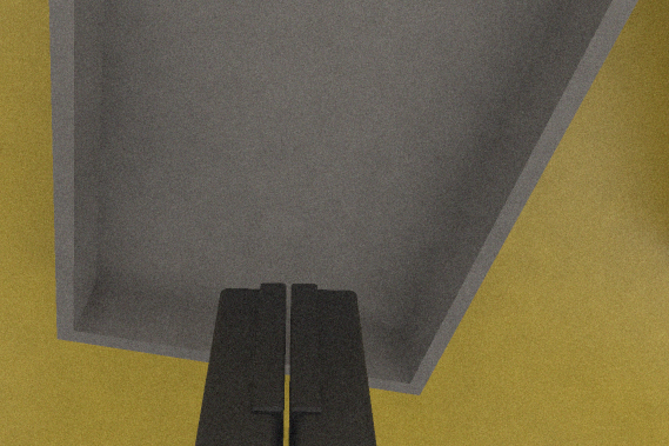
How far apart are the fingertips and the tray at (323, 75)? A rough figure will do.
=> 0.06 m.
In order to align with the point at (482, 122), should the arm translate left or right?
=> Right.
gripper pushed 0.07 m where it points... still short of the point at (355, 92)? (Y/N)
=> N.
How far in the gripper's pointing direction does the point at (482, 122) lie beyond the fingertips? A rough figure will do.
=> 0.03 m.
